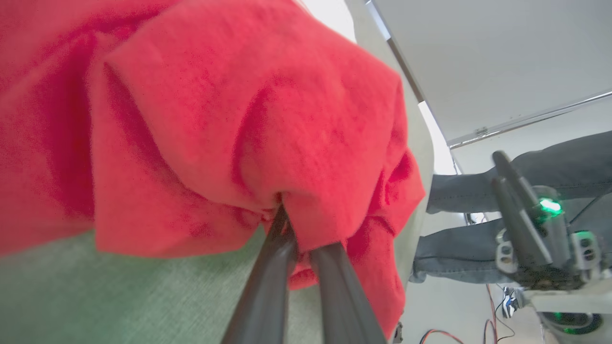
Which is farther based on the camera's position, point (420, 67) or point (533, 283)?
point (420, 67)

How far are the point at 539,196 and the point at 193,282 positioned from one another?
31.3 cm

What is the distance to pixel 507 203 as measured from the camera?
189 mm

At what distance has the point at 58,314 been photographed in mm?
88

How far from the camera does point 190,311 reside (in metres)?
0.120

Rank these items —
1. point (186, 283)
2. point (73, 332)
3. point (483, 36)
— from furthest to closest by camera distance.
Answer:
1. point (483, 36)
2. point (186, 283)
3. point (73, 332)

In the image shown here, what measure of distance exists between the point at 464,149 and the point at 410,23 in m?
1.296

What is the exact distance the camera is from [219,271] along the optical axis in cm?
13.5

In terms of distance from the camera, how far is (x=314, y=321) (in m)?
0.171

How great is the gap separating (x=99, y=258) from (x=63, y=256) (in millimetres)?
13

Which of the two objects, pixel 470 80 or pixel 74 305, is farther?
pixel 470 80

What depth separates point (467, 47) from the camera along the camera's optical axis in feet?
5.881

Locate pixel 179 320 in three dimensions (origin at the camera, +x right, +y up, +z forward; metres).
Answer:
(-0.063, -0.079, 0.116)

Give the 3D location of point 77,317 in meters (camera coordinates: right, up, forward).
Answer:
(-0.095, -0.064, 0.092)

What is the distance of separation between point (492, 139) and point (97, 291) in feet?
8.929

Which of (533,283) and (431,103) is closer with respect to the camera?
(533,283)

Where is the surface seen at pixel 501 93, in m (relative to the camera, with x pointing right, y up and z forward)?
(1.608, 0.576, 1.872)

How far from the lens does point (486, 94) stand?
6.331 feet

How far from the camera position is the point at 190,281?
12.4 centimetres

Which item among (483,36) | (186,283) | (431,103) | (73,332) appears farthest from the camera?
(431,103)

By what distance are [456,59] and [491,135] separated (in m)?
0.784

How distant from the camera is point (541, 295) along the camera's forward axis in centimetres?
18.6

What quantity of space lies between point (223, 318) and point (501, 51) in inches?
93.43
